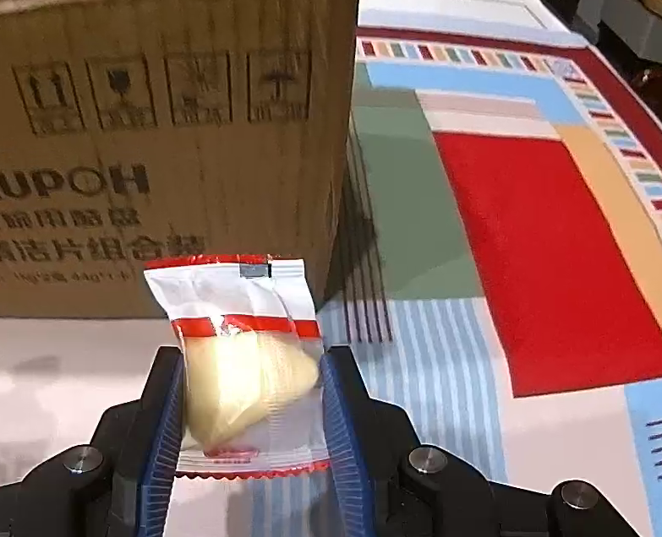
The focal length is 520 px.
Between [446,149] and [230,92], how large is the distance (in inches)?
8.34

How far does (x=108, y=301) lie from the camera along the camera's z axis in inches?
7.90

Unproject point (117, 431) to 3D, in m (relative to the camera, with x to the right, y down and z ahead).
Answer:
(-0.036, 0.029, 0.081)

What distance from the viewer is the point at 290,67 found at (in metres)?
0.13

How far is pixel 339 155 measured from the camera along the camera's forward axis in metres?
0.16

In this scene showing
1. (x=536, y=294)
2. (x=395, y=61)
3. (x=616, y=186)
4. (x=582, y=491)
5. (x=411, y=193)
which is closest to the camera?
(x=582, y=491)

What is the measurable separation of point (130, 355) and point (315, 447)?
4.57 inches

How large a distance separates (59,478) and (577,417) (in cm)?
20.5

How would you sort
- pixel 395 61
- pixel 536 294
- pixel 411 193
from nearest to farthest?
1. pixel 536 294
2. pixel 411 193
3. pixel 395 61

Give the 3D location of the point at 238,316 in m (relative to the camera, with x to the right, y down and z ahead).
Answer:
(-0.022, 0.012, 0.124)

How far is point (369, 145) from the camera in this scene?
0.31 m

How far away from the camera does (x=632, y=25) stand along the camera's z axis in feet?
5.70

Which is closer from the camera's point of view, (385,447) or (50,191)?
(385,447)

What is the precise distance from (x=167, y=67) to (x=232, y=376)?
78 millimetres

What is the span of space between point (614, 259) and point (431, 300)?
0.390ft

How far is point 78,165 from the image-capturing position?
142mm

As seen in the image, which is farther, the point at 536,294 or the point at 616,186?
the point at 616,186

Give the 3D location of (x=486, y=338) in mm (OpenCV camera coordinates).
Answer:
(71, 32, 228)

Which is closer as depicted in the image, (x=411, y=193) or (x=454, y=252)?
(x=454, y=252)

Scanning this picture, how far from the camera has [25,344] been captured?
0.20 metres

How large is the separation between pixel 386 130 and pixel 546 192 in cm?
10.8

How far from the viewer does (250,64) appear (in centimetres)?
12.5

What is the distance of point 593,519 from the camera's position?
0.07 metres
